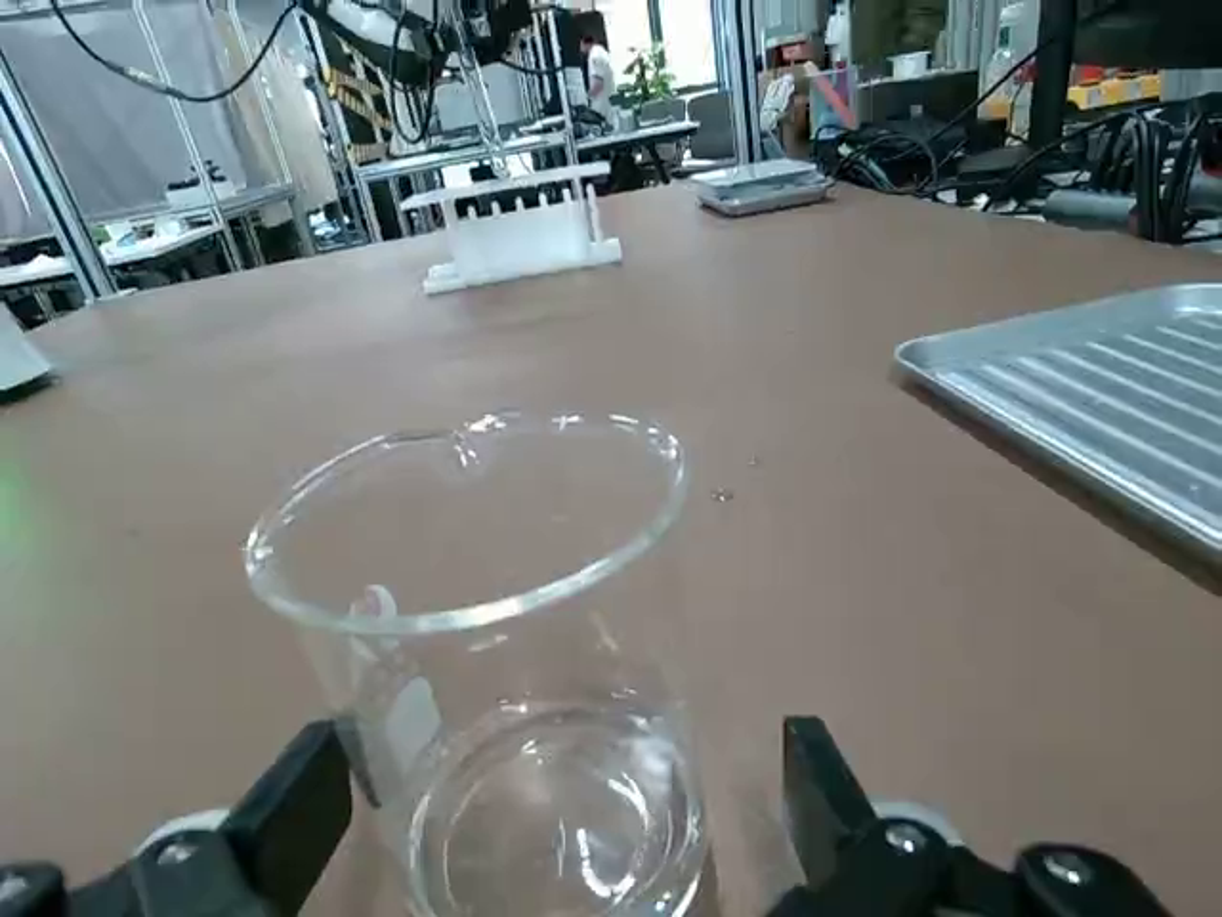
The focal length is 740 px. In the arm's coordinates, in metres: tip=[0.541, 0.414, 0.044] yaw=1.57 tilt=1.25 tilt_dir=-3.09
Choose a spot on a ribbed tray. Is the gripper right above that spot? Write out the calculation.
Ribbed tray: pixel (1110, 383)
Where the gripper would land: (601, 836)
Gap right in the image ~ 0.240 m
Gap up in the image ~ 0.210 m
Image right, in the arm's axes = (cos(yaw), sin(yaw)) = (cos(1.57), sin(1.57)) = (0.001, 1.000)
Image up, in the arm's axes = (-sin(yaw), cos(yaw)) = (-1.000, 0.001)
Move = gap right * image right + gap up * image up = 0.240 * (0.001, 1.000) + 0.210 * (-1.000, 0.001) = (-0.210, 0.240) m
Goal = tip + move = (0.541, 0.414) + (-0.210, 0.240) = (0.331, 0.654) m
Length of the move = sqrt((-0.210)**2 + 0.240**2) = 0.319 m
Lined up (within 0.02 m)? 0.319 >= 0.02, so no
